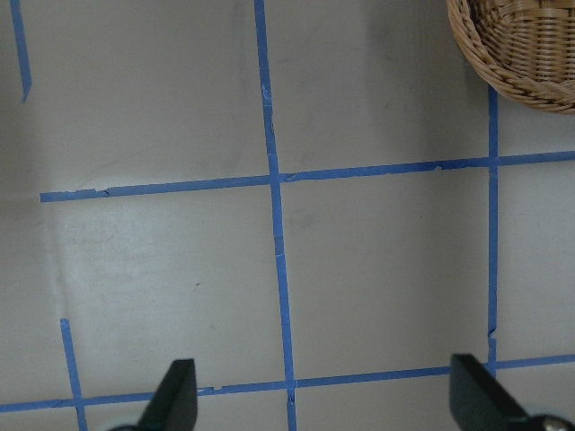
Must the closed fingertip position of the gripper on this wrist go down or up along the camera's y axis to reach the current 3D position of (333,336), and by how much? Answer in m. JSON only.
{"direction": "down", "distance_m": 0.079}

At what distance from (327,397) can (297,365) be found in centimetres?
5.4

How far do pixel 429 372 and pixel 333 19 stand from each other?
0.402 meters

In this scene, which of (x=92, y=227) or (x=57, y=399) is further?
(x=57, y=399)

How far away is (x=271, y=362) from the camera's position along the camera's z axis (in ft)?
1.563

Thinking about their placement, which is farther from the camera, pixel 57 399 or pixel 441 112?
pixel 57 399

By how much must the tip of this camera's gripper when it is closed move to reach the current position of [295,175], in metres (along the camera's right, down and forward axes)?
(-0.006, -0.100, 0.283)

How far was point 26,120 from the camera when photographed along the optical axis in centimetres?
42.8

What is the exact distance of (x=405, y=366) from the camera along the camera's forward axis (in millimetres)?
482

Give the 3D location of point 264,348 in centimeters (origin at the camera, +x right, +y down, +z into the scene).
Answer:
(-2.8, 15.1, 47.4)

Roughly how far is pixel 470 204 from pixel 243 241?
25.0cm

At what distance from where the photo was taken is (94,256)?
45.2cm

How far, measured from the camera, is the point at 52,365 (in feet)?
1.544

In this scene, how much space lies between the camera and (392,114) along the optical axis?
0.436 meters

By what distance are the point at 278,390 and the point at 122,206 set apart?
0.270 m

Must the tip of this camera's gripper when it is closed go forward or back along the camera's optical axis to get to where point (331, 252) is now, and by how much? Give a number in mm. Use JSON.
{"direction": "forward", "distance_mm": 297}

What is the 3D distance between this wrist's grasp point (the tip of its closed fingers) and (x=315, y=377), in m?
0.346

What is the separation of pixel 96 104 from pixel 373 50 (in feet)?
0.943

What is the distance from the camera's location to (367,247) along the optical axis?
1.501 ft

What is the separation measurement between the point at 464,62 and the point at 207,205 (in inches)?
12.05

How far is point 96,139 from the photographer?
432 millimetres

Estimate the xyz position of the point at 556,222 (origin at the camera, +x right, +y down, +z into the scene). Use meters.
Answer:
(0.295, 0.007, 0.460)

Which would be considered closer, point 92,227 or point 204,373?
point 92,227

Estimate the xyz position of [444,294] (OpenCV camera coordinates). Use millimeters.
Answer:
(174, 89, 469)

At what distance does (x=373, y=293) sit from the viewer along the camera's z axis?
46.6 centimetres
